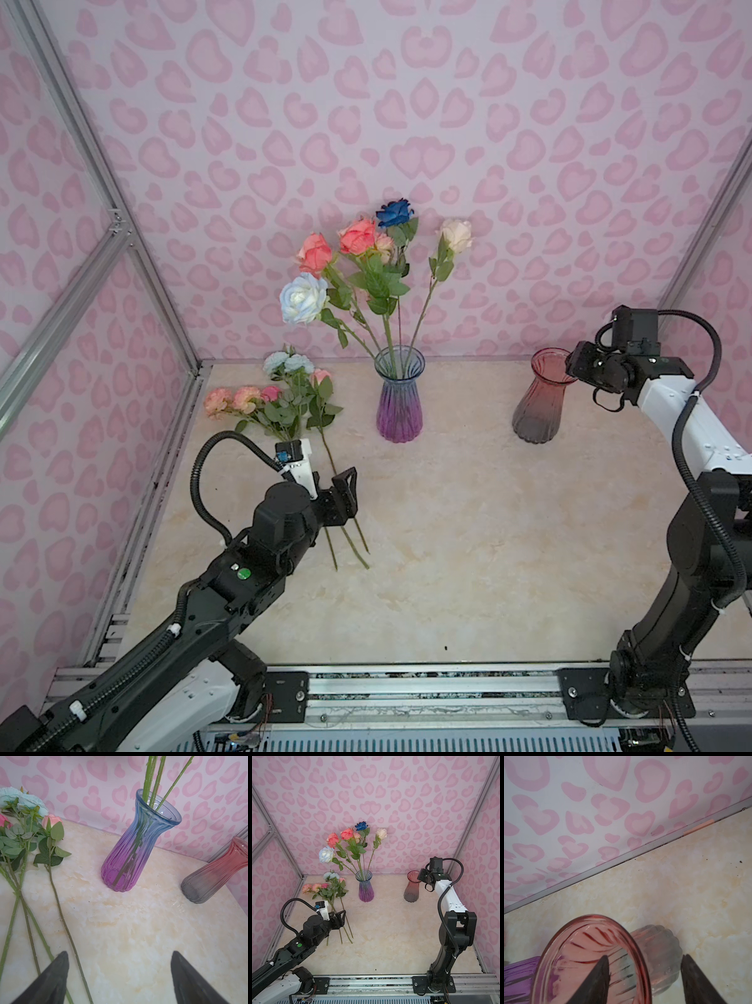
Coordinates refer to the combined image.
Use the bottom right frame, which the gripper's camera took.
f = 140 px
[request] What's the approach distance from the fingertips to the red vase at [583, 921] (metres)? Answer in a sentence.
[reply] Projected onto the approach axis, the distance from the fingertips to the red vase at [583, 921] comes to 0.027 metres.
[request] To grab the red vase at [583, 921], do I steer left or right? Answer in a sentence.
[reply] The lateral correction needed for the red vase at [583, 921] is to the left.
